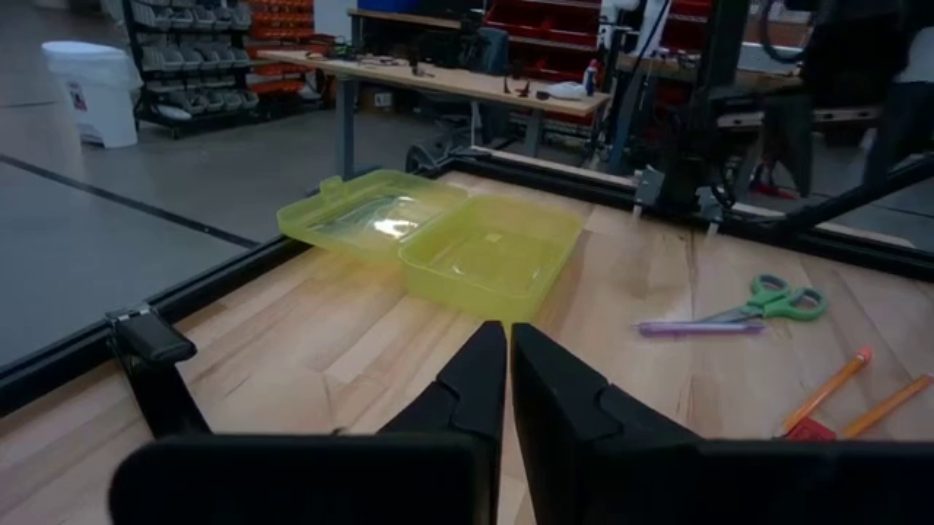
Input: Based on this photo, does the purple pen seen at (657,328) appear right of the end effector?
Output: yes
Input: In the photo, compared with the purple pen seen at (657,328), is the orange pencil seen at (857,428) down or up?
Output: down
Input: which direction should the gripper slide sideways so it gets farther from the orange pencil seen at (857,428)?
Output: left
